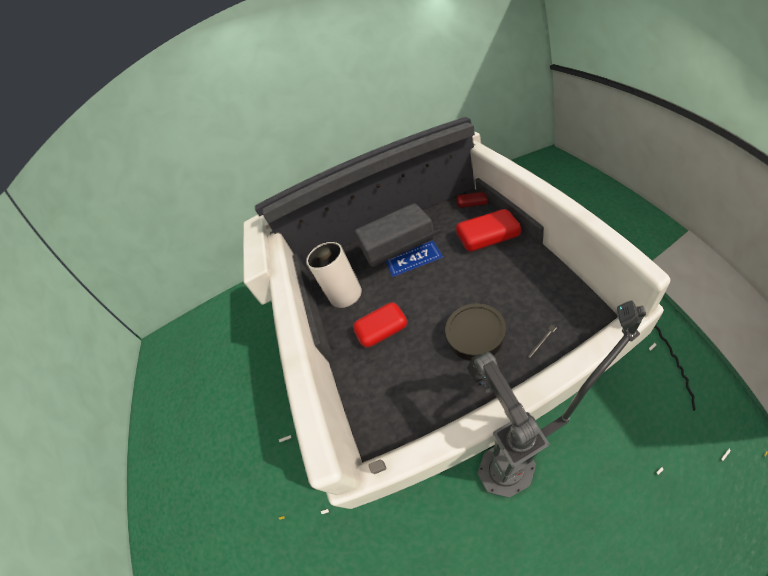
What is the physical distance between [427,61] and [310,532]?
4.592 m

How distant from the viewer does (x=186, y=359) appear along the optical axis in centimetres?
339.2

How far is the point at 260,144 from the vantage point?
3.051m

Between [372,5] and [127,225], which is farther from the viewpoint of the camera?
[127,225]

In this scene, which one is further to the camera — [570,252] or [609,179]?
[609,179]

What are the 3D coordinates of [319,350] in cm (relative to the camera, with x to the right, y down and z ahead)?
(-40.6, 39.4, 199.8)

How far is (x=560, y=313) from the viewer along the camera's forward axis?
1855mm

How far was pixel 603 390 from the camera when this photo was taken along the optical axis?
197.6 cm

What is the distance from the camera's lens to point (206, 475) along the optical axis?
2.336 metres

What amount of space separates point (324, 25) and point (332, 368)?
314.7cm

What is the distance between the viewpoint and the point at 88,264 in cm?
293.9

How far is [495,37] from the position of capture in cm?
298.0

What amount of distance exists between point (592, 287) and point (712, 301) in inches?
68.97

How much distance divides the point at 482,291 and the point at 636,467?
5.692 feet

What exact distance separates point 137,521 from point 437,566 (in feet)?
9.881

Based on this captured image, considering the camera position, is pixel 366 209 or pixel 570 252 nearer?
pixel 570 252

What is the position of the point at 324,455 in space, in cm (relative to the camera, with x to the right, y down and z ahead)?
(-25.7, 72.2, 126.1)

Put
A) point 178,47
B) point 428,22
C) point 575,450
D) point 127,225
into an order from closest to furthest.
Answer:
1. point 575,450
2. point 178,47
3. point 428,22
4. point 127,225

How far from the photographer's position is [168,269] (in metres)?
3.509

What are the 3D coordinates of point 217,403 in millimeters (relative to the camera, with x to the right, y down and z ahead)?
(-1685, 1169, 2856)

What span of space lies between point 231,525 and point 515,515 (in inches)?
86.57

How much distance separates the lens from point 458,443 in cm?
139.7

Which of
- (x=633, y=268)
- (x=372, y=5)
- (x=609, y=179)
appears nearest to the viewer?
(x=633, y=268)
